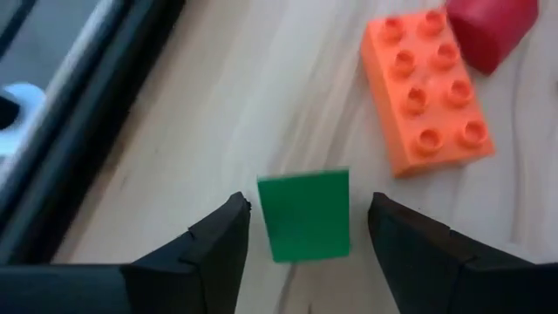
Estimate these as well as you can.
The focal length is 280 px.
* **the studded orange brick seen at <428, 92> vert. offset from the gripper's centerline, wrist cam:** 44 mm up
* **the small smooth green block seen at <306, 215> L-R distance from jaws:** 2 mm to the left
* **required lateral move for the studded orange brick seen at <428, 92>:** right
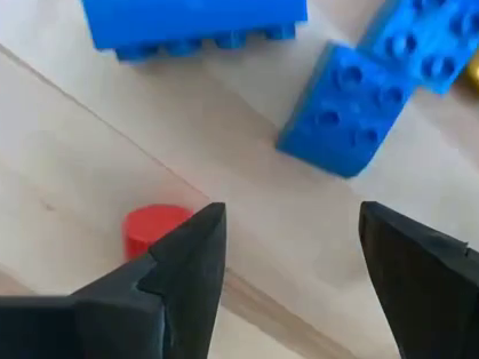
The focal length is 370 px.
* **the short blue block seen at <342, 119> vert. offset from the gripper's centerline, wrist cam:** 21 mm up
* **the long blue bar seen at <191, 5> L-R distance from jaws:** 32 mm to the left
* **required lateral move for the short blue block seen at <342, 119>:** right
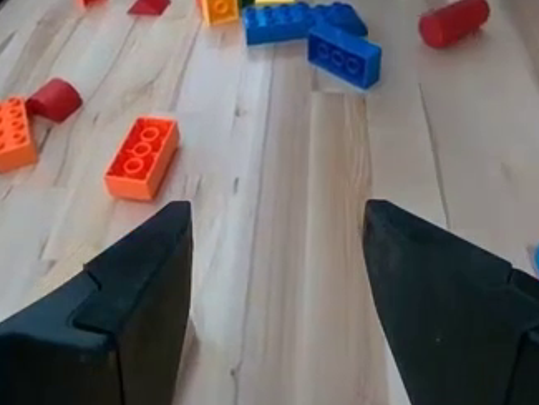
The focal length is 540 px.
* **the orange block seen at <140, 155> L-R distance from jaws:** 72 mm to the left
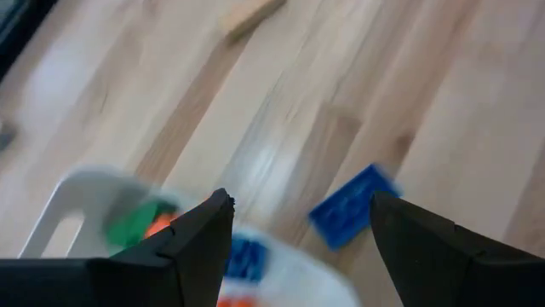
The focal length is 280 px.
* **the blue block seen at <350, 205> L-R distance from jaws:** 46 mm to the right
